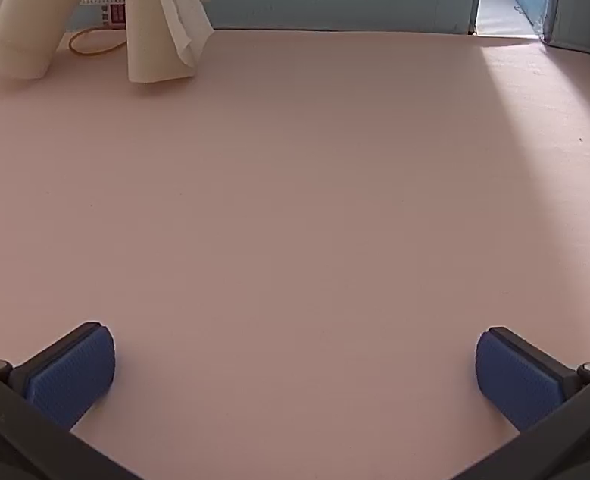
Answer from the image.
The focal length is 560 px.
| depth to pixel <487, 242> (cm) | 19.2 |
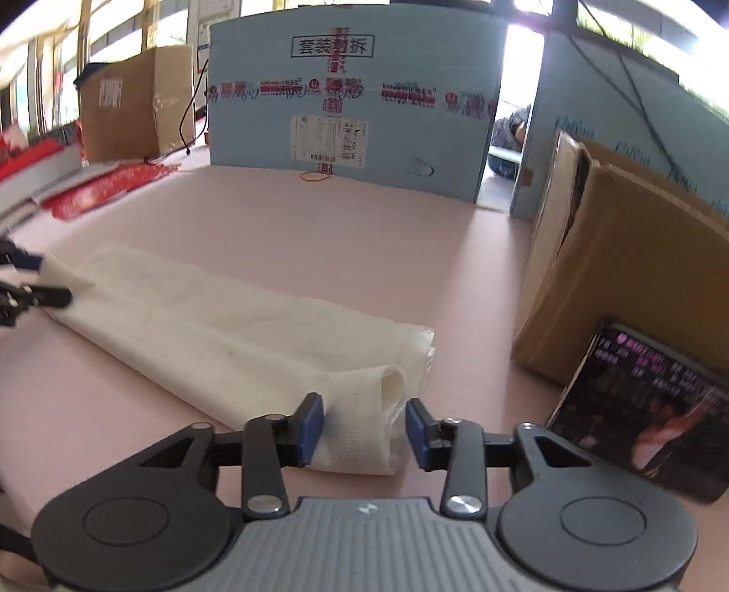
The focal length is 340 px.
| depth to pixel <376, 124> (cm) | 42.2 |
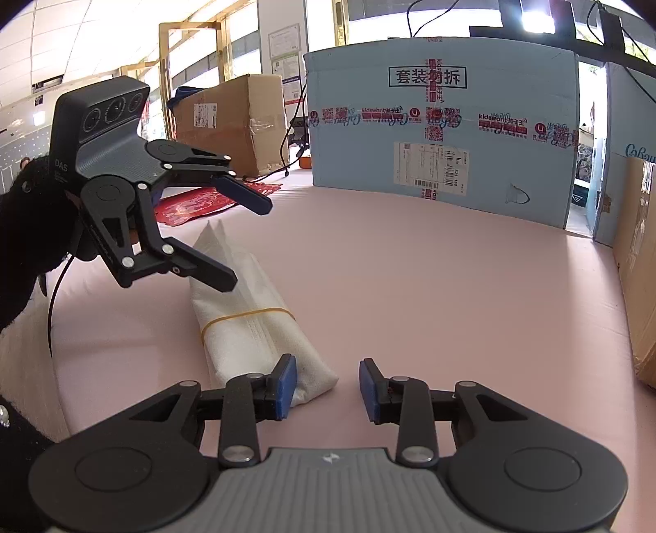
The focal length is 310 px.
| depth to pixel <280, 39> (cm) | 164.5 |
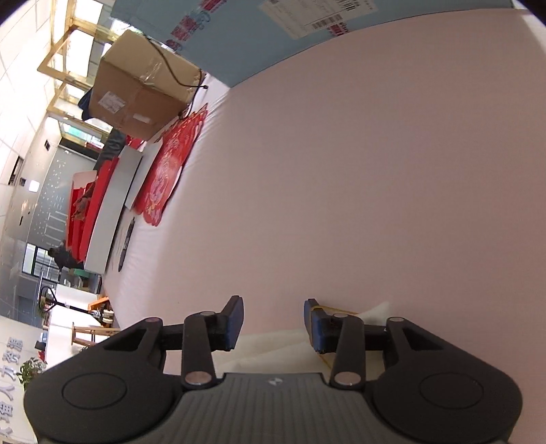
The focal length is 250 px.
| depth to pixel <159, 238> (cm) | 40.4 |
